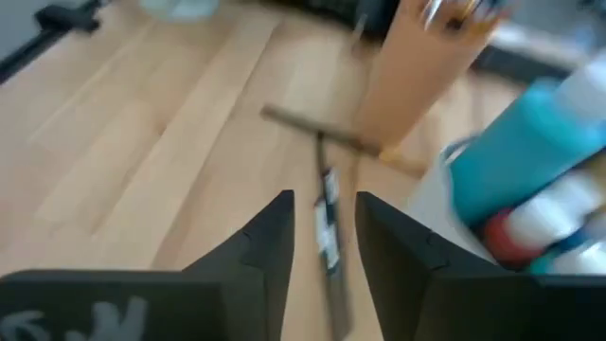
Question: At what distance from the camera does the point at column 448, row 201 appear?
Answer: 21.2 cm.

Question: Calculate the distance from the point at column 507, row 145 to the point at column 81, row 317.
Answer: 21.4 cm.

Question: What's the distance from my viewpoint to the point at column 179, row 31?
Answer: 36.7 cm.

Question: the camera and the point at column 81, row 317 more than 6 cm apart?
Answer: No.

